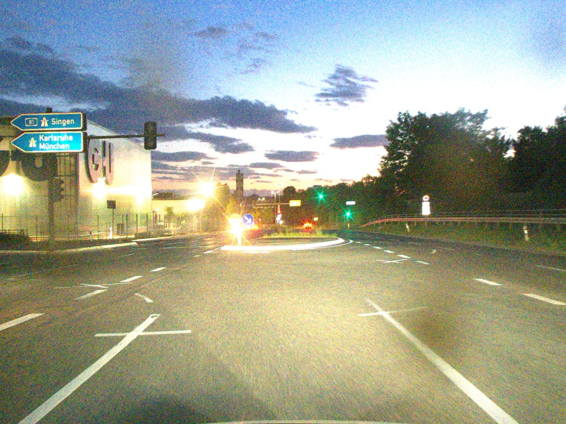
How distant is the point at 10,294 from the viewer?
40.8 feet

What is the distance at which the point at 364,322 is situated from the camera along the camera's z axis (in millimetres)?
8610

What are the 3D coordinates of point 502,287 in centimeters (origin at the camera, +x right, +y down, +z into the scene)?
(488, 161, 1276)

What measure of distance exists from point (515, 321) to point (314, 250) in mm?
17456

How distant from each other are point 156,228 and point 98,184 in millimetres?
8282

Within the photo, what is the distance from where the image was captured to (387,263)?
19.4 m

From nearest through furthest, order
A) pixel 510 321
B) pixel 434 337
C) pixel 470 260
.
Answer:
pixel 434 337 < pixel 510 321 < pixel 470 260

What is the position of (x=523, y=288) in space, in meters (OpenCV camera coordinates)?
(5.33, 1.62, 12.68)

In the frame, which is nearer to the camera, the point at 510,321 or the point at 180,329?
the point at 180,329

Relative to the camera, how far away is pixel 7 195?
56.9 metres

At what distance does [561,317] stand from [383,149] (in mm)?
67088

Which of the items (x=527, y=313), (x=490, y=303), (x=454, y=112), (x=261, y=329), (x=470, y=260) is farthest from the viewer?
(x=454, y=112)

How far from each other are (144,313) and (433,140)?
2221 inches

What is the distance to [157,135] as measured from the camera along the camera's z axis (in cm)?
2896

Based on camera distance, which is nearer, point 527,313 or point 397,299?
point 527,313

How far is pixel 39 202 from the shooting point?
57255mm

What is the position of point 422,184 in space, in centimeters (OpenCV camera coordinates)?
(1561, -291, 6380)

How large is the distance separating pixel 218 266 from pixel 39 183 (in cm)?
4508

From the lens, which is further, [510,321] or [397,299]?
[397,299]

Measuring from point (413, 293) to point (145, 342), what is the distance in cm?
644

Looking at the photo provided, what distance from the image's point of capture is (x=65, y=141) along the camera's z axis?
95.0 feet

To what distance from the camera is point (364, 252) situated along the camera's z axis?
24.9 metres

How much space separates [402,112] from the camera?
7456cm
